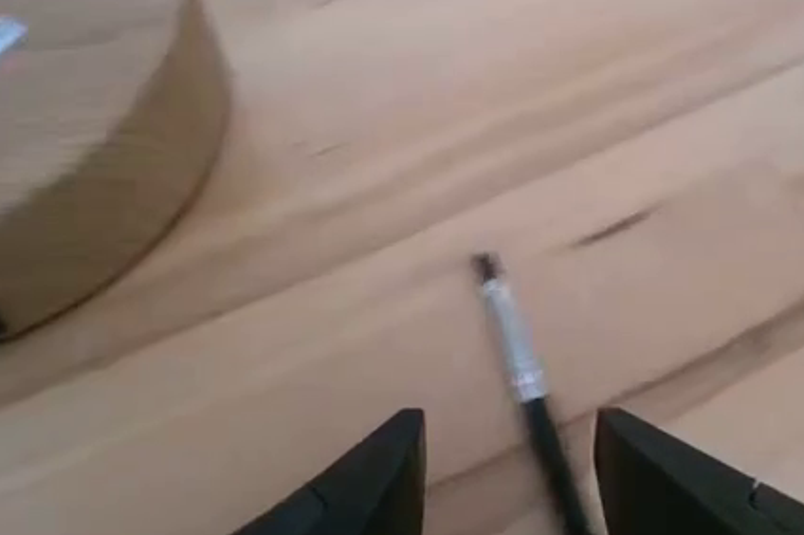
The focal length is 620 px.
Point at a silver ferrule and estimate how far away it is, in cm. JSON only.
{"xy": [526, 374], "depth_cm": 13.7}
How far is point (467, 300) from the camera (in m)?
0.144
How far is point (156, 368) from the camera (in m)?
0.133
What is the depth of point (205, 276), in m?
0.143
